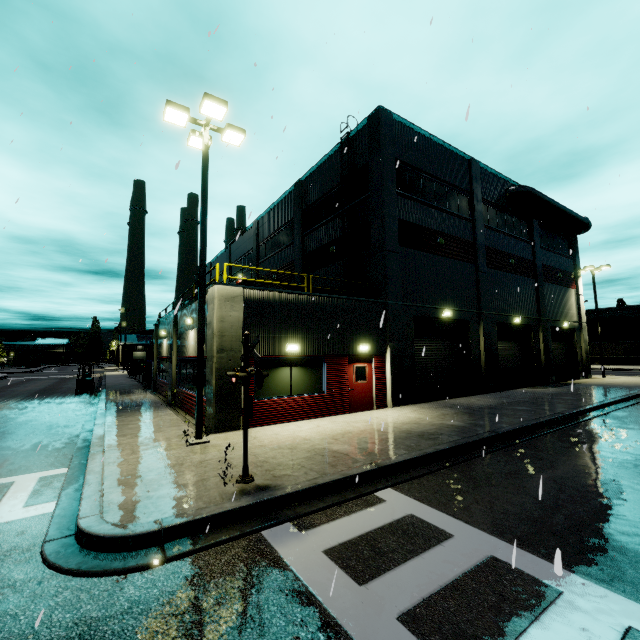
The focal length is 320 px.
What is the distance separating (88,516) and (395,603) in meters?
4.74

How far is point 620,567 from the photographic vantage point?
411 cm

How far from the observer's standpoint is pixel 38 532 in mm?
5137

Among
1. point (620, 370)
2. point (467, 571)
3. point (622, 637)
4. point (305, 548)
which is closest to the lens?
point (622, 637)

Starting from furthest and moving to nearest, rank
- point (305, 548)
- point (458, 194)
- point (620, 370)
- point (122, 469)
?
point (620, 370) > point (458, 194) > point (122, 469) > point (305, 548)

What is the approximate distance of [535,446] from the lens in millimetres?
9336

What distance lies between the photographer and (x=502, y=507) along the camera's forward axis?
5.73 meters

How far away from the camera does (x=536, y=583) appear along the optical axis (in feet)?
12.6

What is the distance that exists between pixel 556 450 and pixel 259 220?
27.0 metres

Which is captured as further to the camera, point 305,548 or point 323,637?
point 305,548

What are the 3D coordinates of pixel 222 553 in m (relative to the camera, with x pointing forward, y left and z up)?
(4.52, 1.38, -3.30)

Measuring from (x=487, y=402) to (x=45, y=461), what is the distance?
17.2 metres

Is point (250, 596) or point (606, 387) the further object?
point (606, 387)

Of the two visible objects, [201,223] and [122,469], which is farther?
[201,223]

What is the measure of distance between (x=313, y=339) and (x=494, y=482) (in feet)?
25.5

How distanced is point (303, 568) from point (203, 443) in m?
5.88

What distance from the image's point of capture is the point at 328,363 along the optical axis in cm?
1322

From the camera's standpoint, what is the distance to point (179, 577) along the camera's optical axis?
405cm

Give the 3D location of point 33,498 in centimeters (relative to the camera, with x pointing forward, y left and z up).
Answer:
(638, 571, -356)

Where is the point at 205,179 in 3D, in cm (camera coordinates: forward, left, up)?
(1009, 361, 443)

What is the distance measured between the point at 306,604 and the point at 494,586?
2242mm

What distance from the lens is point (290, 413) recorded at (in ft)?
39.5

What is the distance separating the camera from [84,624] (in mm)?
3357
